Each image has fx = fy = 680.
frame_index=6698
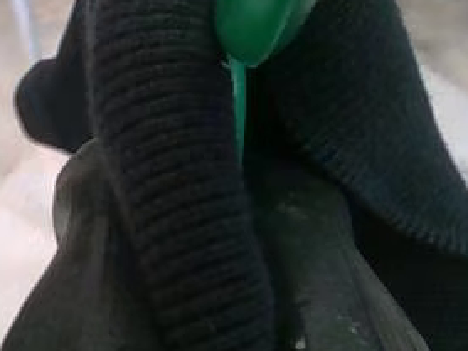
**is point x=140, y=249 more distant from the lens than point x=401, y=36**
No.

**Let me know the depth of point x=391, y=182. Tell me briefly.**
Close to 9.3 cm.

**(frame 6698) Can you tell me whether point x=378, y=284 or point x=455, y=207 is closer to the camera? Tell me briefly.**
Point x=378, y=284 is closer.

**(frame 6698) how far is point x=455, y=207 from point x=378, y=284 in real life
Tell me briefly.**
About 3.6 cm, straight-line.

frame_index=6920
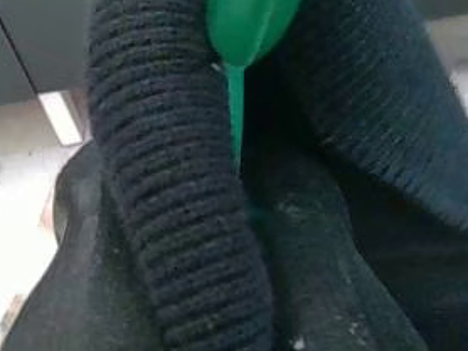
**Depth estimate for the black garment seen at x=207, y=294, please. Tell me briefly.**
I'd say 5.7 cm.

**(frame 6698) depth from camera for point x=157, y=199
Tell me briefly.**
That's 6.0 cm.

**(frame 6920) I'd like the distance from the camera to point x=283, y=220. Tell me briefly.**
It's roughly 7.3 cm from the lens.

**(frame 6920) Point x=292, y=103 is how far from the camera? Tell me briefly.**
It's roughly 8.2 cm from the lens.

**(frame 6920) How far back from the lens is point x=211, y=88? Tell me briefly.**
6.1 cm.

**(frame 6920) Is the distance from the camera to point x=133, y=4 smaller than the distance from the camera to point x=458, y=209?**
Yes.

